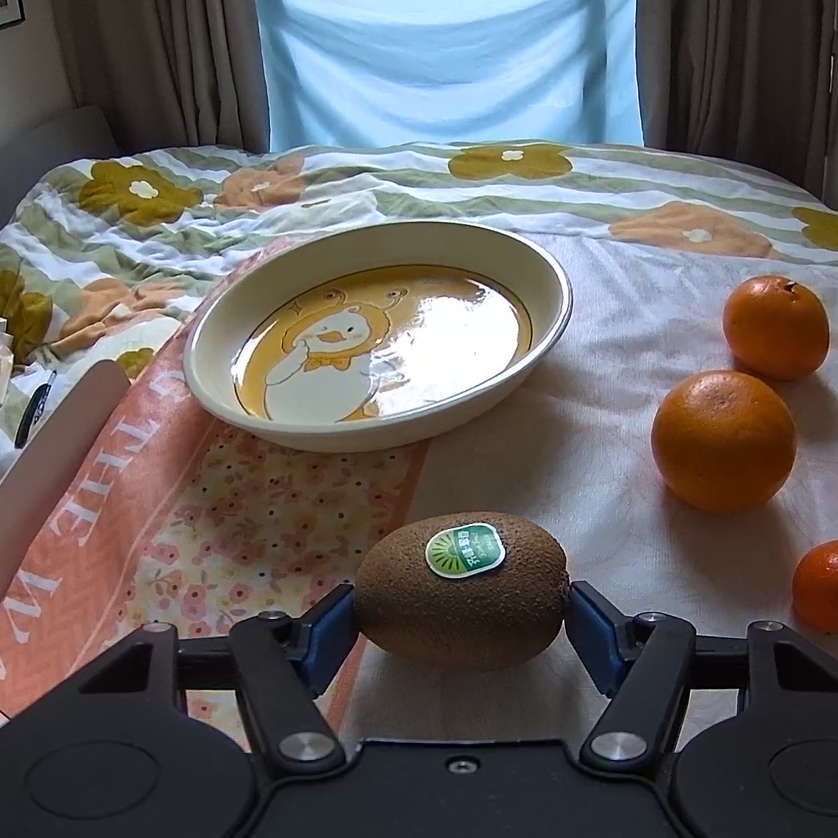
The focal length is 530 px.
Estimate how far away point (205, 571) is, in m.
0.190
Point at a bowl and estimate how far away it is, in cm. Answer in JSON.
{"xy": [369, 338], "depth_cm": 27.4}
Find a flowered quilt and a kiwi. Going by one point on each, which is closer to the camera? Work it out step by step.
Flowered quilt: at (105, 258), depth: about 80.6 cm
Kiwi: at (487, 619), depth: about 12.6 cm
Compare the depths: 12.6 < 80.6
Closer to the camera: kiwi
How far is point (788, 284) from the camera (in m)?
0.217
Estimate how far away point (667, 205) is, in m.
0.817
